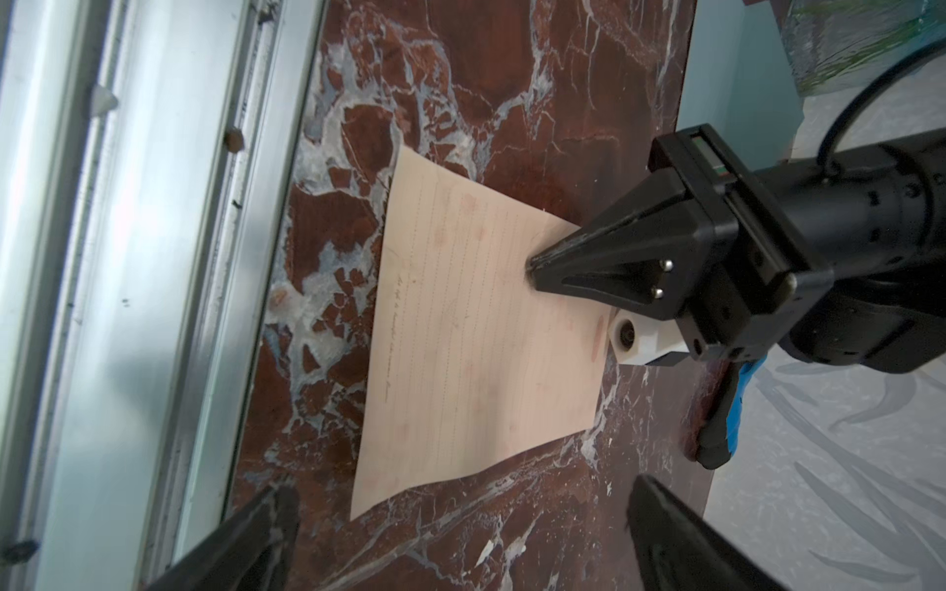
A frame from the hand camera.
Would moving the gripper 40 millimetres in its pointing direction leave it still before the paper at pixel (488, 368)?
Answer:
yes
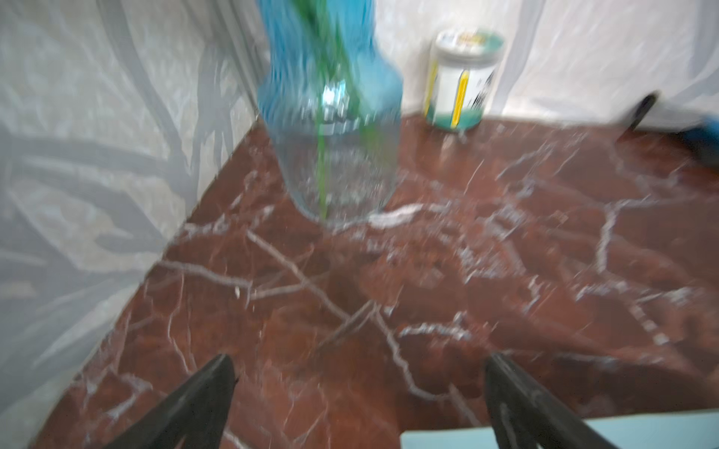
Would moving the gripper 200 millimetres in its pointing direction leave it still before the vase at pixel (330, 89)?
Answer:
no
